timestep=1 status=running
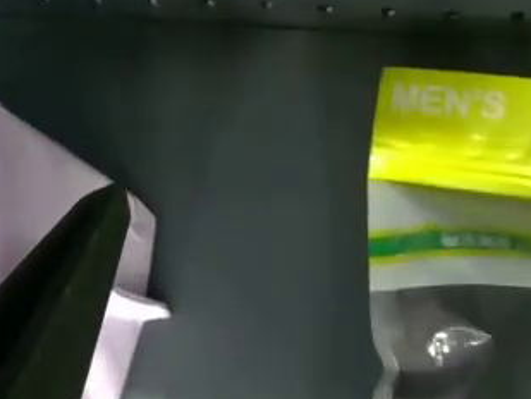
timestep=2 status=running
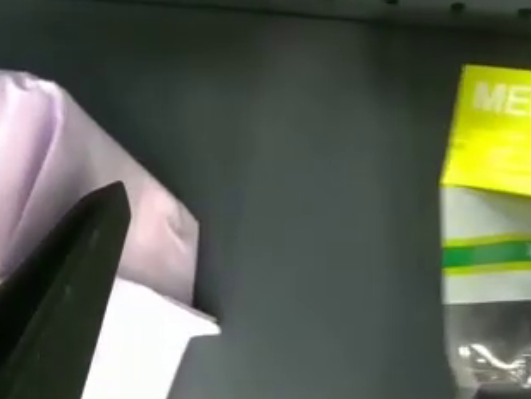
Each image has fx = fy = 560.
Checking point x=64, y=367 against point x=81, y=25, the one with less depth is point x=64, y=367.
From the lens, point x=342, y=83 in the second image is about 21.9 cm away.
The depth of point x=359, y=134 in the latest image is 21.3 cm.
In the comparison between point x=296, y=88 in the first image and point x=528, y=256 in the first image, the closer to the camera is point x=528, y=256 in the first image.
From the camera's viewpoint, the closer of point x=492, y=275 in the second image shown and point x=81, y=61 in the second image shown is point x=492, y=275 in the second image shown.
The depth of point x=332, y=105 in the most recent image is 21.8 cm.
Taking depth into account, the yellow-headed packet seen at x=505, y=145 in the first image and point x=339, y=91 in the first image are 7.4 cm apart.
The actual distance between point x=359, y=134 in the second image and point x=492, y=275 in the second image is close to 7.4 cm.
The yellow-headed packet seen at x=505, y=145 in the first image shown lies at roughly 18.2 cm from the camera.
